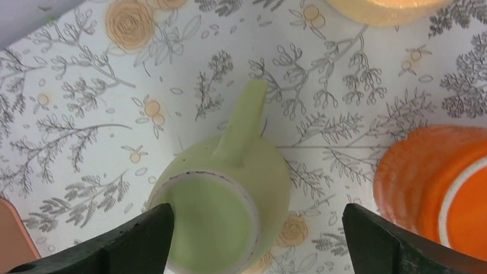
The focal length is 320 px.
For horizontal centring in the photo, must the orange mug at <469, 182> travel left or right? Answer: left
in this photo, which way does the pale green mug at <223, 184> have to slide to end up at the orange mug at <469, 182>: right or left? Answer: right
